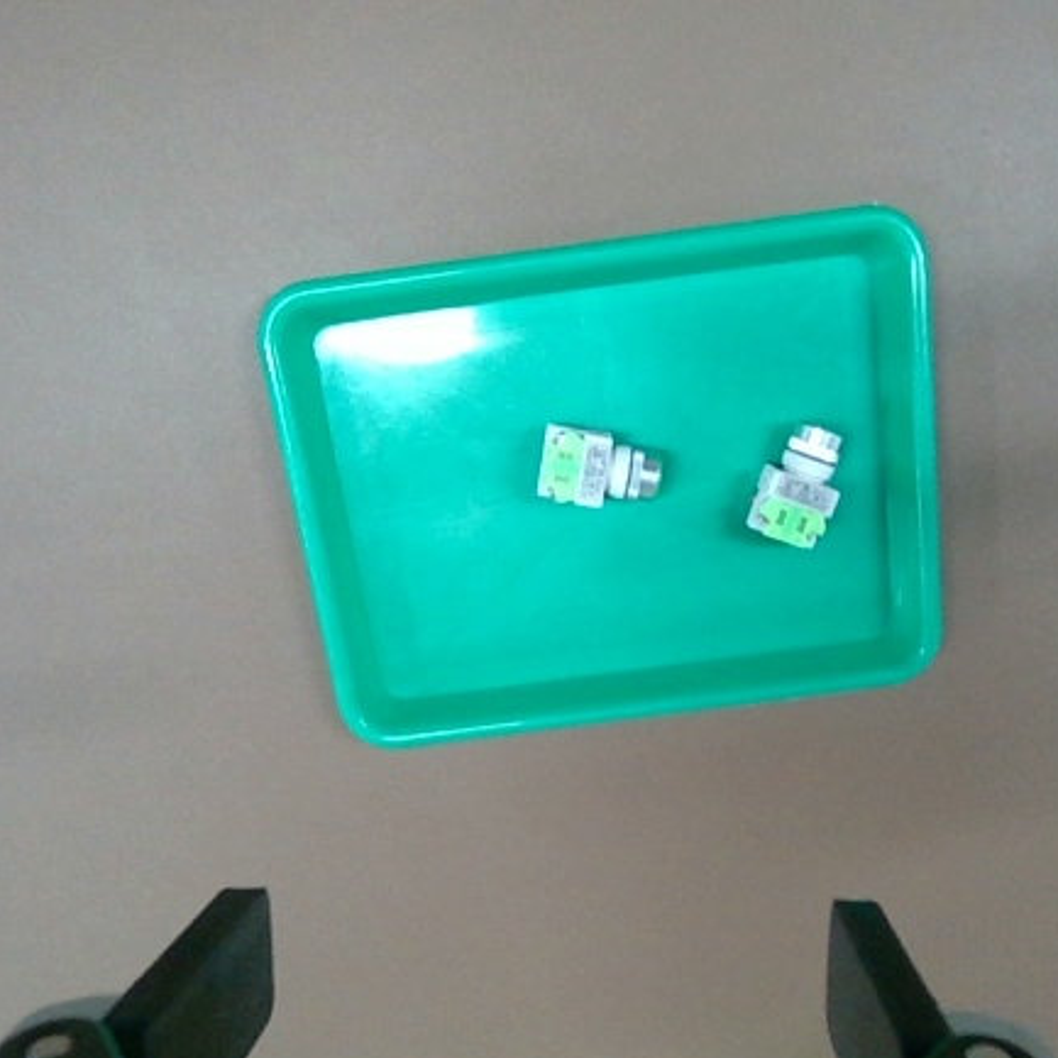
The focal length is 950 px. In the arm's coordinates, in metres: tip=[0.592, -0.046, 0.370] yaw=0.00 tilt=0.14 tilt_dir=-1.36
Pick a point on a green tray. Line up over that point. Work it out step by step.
Green tray: at (411, 563)
Going straight down, the gripper lands at: (572, 559)
Offset right in the picture: about -0.090 m
Offset up in the picture: about 0.000 m
Picture right, in the arm's axes = (cos(yaw), sin(yaw)) = (cos(0.00), sin(0.00)) = (1.000, 0.000)
Picture up, in the arm's axes = (-sin(yaw), cos(yaw)) = (0.000, 1.000)
Move = offset right * picture right + offset up * picture up = -0.090 * (1.000, 0.000) + 0.000 * (0.000, 1.000) = (-0.090, 0.000) m
New position = tip + move = (0.592, -0.046) + (-0.090, 0.000) = (0.502, -0.046) m
Length of the move = sqrt((-0.090)^2 + 0.000^2) = 0.090 m
Lined up before moving (within 0.02 m)? 0.090 >= 0.02, so no
